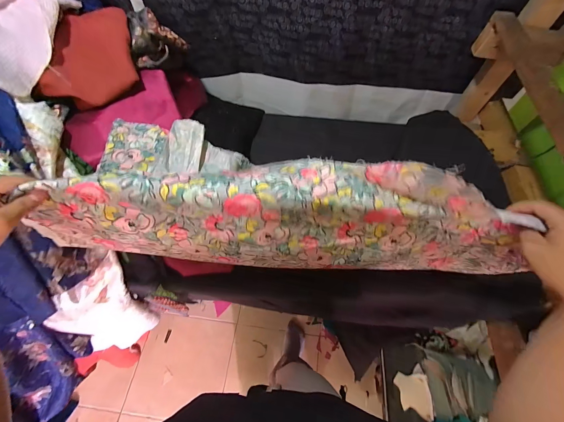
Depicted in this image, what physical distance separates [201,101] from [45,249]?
473 millimetres

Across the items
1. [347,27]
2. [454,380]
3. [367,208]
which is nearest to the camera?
[367,208]

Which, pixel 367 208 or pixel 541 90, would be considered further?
pixel 541 90

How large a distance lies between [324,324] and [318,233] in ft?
3.541

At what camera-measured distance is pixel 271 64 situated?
0.788 metres

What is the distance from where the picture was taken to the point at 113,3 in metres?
0.649

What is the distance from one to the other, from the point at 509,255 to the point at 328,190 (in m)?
0.298

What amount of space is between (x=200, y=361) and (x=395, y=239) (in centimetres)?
118.8

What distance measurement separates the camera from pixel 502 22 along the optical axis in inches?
21.03

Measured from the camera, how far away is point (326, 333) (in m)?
1.270

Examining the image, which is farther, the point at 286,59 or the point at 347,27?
the point at 286,59

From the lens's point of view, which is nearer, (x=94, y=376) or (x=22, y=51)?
(x=22, y=51)

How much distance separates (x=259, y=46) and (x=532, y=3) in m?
0.627

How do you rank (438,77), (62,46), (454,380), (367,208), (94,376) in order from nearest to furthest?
(367,208)
(62,46)
(454,380)
(438,77)
(94,376)

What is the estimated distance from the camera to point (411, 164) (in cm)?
29.6

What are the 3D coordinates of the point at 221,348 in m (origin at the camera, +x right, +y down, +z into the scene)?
(-0.286, 0.646, 1.230)

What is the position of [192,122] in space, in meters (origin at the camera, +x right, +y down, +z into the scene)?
(-0.186, -0.186, 0.547)

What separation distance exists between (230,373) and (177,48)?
4.120 ft

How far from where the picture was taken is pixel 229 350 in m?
1.227

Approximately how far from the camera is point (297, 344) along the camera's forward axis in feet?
4.023

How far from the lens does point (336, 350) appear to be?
4.066 ft

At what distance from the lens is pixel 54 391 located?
1.942 ft

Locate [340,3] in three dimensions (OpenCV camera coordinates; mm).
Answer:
(141, -500, 629)
